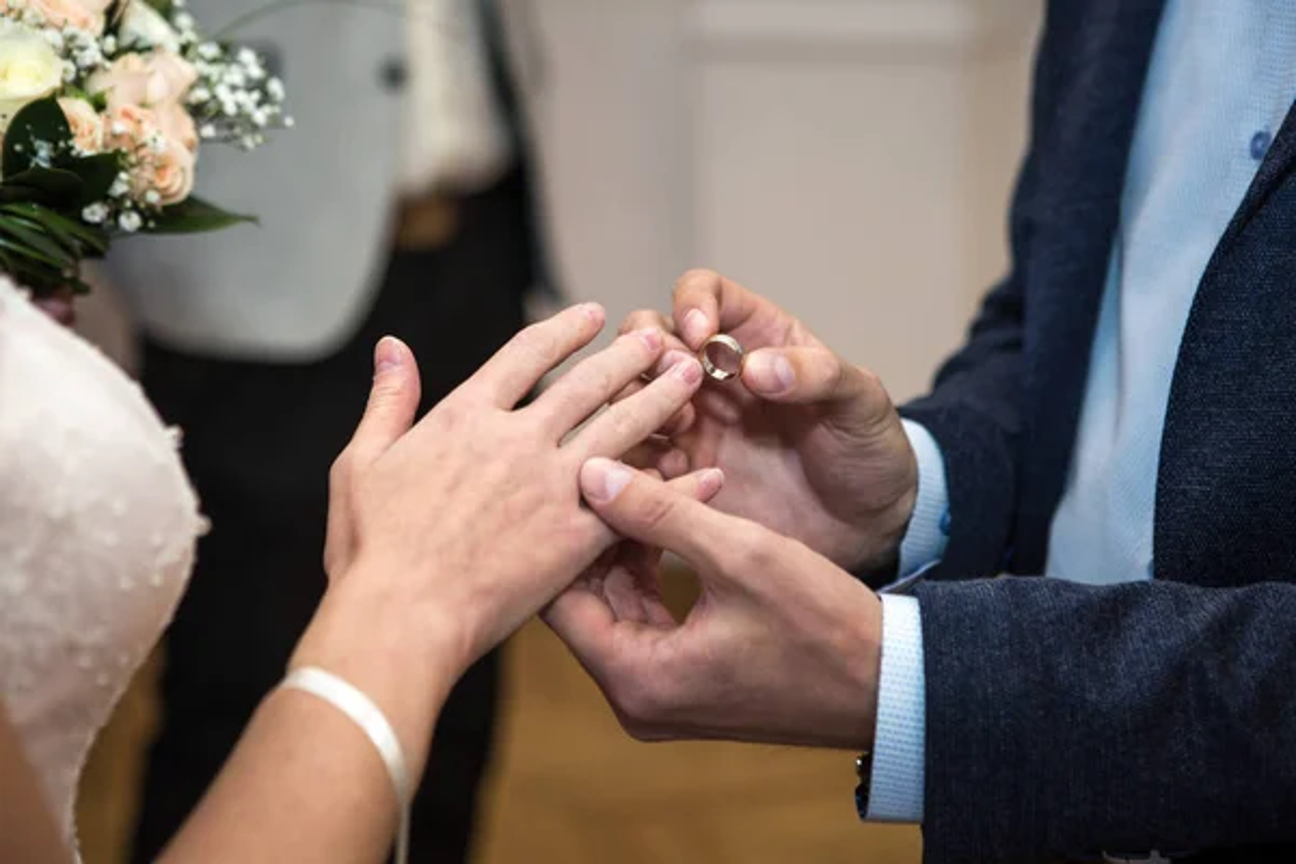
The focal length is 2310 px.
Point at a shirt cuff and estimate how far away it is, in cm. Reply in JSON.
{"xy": [899, 718], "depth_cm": 82.2}
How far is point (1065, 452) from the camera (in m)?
1.02
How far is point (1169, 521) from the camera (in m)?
0.88
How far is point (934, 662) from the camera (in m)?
0.81
